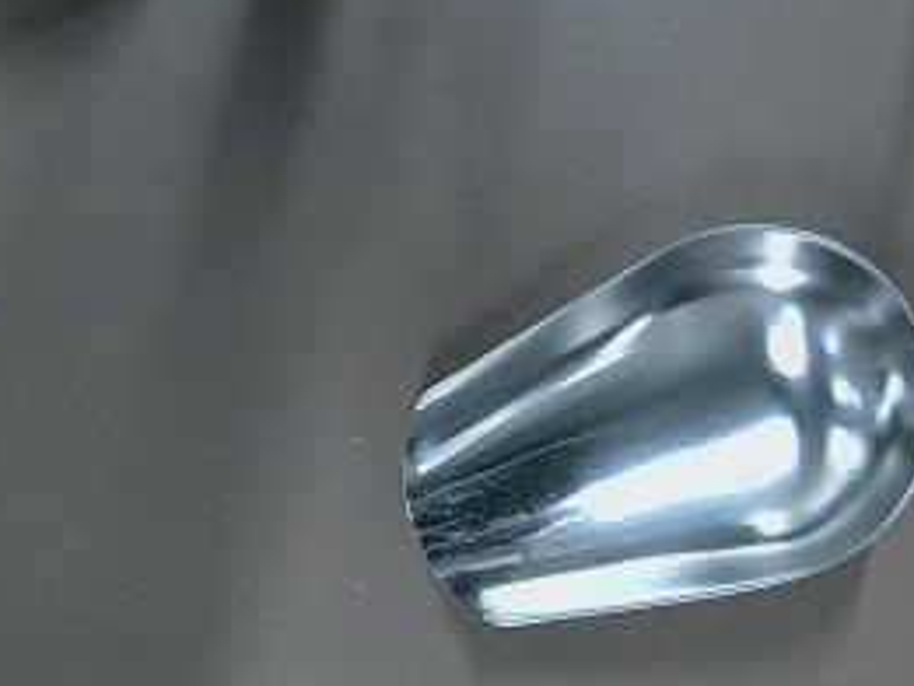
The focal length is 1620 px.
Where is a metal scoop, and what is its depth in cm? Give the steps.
Pixel: (716, 425)
Edge pixels: (813, 237), (867, 544)
Size in the image = √((867 − 813)² + (544 − 237)²) = 312 px
True size ≈ 8.4 cm
Distance = focal length × true size / size in the image = 1620 × 8.4 / 312 = 43.6 cm
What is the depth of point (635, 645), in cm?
47.1
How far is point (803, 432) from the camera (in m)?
0.452
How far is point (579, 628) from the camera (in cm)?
47.1
